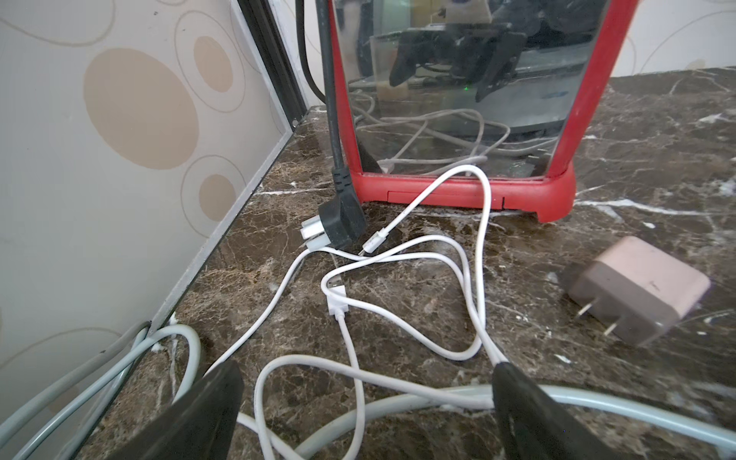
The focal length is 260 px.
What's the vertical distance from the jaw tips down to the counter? 7.3 centimetres
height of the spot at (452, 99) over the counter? 9.5 centimetres
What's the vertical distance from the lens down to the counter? 17.5 centimetres
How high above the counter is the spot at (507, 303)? 0.0 centimetres
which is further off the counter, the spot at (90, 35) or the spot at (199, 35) The spot at (90, 35)
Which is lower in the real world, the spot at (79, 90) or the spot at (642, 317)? The spot at (642, 317)
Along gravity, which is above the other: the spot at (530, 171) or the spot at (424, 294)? The spot at (530, 171)
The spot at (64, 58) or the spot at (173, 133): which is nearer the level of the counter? The spot at (173, 133)
